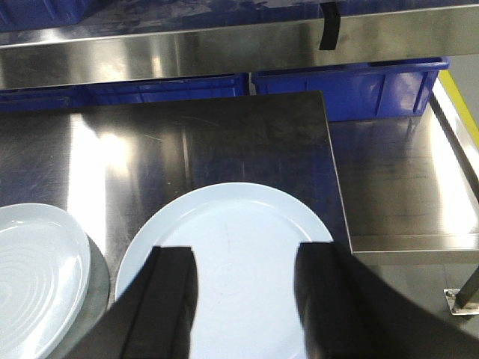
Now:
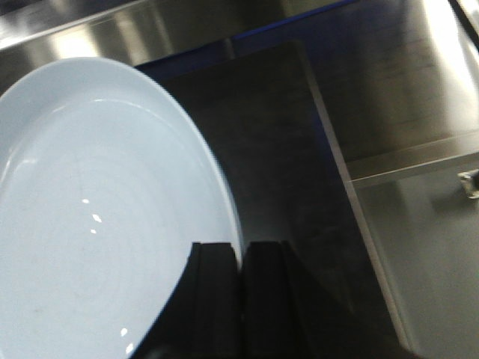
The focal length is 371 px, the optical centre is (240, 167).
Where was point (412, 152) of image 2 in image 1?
[410, 241]
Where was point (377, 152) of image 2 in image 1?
[378, 234]
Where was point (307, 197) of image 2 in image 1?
[317, 178]
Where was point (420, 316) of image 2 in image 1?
out of view
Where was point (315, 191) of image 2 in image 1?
[324, 175]
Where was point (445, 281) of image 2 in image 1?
out of view
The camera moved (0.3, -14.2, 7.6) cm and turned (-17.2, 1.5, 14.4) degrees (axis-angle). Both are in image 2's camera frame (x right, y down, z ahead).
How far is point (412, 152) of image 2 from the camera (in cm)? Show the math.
Same point in image 1: (410, 241)
Lens distortion: small
Corrected for the turn = (410, 241) rotated by (17.2, -1.5, -14.4) degrees = (398, 86)
Shift in y = 86 - 152 = -66 px
Pixels from centre = 86 - 167 = -81 px
Depth = (focal length * move down - pixels from centre * move ahead) / shift = (371 * (-14.2) - (-81) * 7.6) / (-66) = (-5268.2 - (-615.6)) / (-66) = -4652.6 / (-66) = 70.5 cm
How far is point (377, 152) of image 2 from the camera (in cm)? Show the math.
Same point in image 1: (378, 234)
Lens distortion: small
Corrected for the turn = (378, 234) rotated by (17.2, -1.5, -14.4) degrees = (366, 88)
Shift in y = 88 - 152 = -64 px
Pixels from centre = 88 - 167 = -79 px
Depth = (focal length * move down - pixels from centre * move ahead) / shift = (371 * (-14.2) - (-79) * 7.6) / (-64) = (-5268.2 - (-600.4)) / (-64) = -4667.8 / (-64) = 72.9 cm
